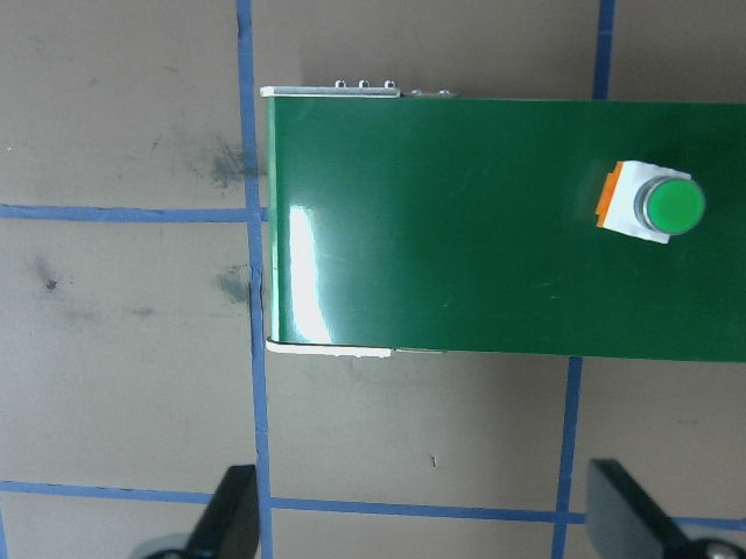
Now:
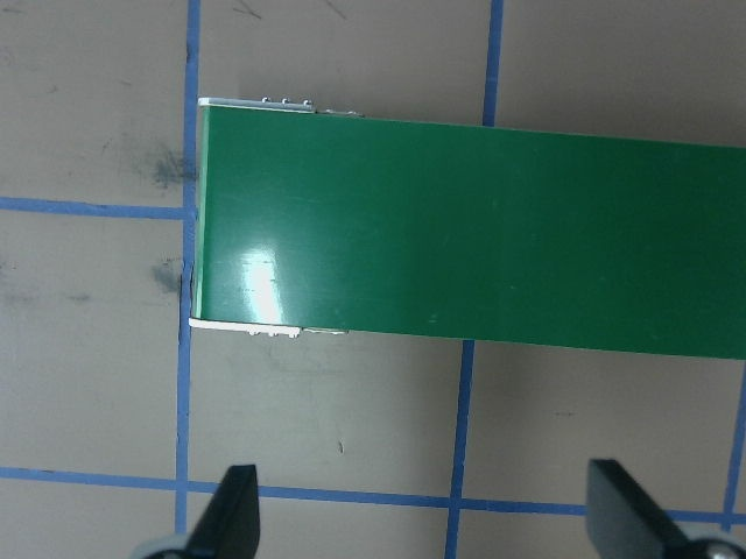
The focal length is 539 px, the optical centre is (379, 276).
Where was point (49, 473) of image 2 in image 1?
[128, 491]
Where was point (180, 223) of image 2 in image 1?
[244, 225]
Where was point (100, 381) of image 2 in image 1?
[172, 398]
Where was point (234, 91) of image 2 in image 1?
[296, 69]
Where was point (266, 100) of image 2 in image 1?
[340, 85]
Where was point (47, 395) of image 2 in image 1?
[118, 414]
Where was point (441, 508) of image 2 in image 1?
[545, 522]
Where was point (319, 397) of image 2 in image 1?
[408, 409]
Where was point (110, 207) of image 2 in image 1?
[166, 212]
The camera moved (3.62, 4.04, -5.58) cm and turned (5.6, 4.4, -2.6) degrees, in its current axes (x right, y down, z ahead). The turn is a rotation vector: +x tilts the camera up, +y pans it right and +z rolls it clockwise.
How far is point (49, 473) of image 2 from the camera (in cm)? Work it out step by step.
In image 1: (128, 491)
Lens distortion: small
With the camera's turn undone = (128, 491) rotated by (-5.6, -4.4, 2.6) degrees = (51, 552)
Disparity in y = 552 - 473 = 79 px
Pixels from centre = 552 - 276 = 276 px
Depth = (focal length * move down - pixels from centre * move ahead) / disparity = (539 * 4.04 - 276 * (-5.58)) / 79 = (2177.56 - (-1540.08)) / 79 = 3717.64 / 79 = 47.1 cm
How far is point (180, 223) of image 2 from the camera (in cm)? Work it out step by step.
In image 1: (244, 225)
Lens distortion: small
With the camera's turn undone = (244, 225) rotated by (-5.6, -4.4, 2.6) degrees = (201, 270)
Disparity in y = 270 - 223 = 47 px
Pixels from centre = 270 - 276 = -6 px
Depth = (focal length * move down - pixels from centre * move ahead) / disparity = (539 * 4.04 - (-6) * (-5.58)) / 47 = (2177.56 - 33.48) / 47 = 2144.08 / 47 = 45.6 cm
